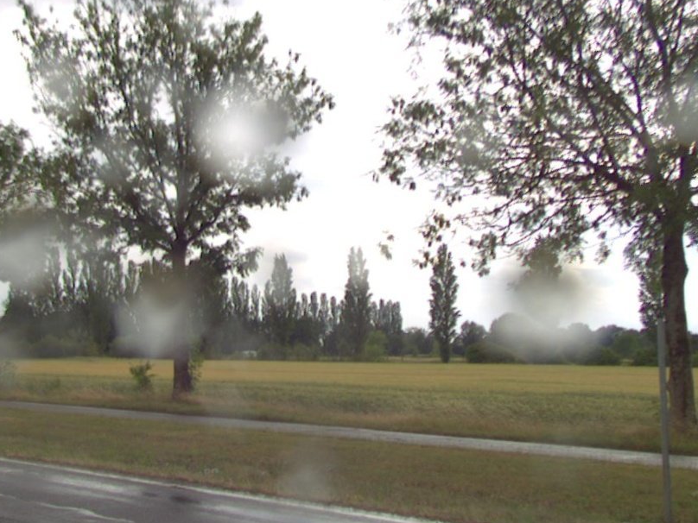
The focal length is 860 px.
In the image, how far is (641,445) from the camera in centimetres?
1560

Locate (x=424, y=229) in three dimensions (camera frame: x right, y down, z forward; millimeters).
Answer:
(1480, -612, 17977)

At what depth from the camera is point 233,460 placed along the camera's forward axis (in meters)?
12.5

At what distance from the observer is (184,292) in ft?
78.7

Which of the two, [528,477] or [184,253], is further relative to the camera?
[184,253]

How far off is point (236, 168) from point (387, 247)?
330 inches

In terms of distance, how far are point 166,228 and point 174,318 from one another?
2911 mm

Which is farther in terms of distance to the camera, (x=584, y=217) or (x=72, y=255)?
(x=72, y=255)

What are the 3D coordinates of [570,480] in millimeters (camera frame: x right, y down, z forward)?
(2699, 2645, 10983)

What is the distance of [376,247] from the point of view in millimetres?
17903

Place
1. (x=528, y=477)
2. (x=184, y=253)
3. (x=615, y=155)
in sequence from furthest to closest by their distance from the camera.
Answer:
(x=184, y=253) > (x=615, y=155) > (x=528, y=477)

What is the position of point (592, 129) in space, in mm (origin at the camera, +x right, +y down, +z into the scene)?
(4510, -2390, 17331)

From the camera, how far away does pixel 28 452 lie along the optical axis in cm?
1223

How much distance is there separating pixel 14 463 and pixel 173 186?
1396 centimetres

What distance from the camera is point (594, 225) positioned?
17597 millimetres

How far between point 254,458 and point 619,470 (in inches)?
196

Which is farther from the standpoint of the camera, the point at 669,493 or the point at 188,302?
the point at 188,302

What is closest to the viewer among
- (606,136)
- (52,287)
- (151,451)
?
(151,451)

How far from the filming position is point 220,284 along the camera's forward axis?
23.9 metres

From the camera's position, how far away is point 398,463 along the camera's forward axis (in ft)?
39.6

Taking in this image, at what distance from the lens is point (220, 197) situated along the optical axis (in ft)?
81.6

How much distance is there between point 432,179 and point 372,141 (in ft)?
5.04

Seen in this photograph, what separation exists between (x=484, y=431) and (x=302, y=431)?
3.71 meters
